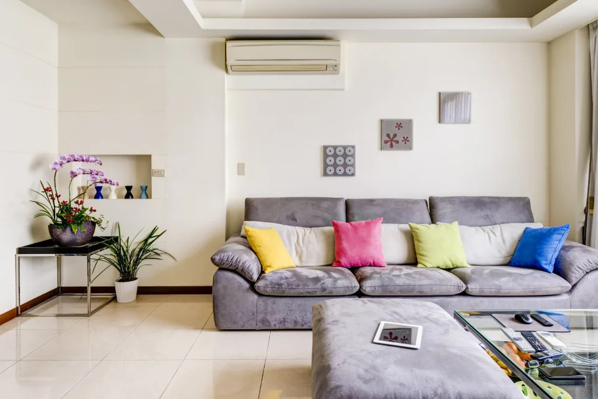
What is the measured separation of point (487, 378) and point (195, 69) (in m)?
3.46

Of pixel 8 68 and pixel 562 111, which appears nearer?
pixel 8 68

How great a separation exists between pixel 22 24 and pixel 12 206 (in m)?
1.54

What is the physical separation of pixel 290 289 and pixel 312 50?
7.16 ft

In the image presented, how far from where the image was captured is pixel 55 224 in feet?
10.8

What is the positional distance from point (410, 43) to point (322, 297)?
264 centimetres

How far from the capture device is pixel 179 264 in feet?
12.5

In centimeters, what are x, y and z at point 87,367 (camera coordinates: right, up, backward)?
(-127, -101, -234)

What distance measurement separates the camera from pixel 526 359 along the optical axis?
1678mm

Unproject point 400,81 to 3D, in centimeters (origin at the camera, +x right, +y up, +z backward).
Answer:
(101, 117, -386)

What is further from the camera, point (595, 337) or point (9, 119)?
point (9, 119)

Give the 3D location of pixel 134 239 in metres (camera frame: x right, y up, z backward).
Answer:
(-1.61, -0.39, -3.79)

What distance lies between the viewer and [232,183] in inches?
154

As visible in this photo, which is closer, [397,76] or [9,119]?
[9,119]

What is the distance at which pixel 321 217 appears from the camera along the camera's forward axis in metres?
3.55

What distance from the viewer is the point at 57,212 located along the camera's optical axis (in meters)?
3.51

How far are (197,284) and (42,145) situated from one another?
191cm

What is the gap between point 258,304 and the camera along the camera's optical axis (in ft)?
9.39

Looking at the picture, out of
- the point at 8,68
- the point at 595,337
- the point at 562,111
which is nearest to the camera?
the point at 595,337

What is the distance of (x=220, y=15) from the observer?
11.6ft

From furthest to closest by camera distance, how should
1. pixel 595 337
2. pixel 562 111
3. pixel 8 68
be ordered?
pixel 562 111, pixel 8 68, pixel 595 337

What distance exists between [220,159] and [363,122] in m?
1.45

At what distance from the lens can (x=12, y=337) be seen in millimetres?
2809
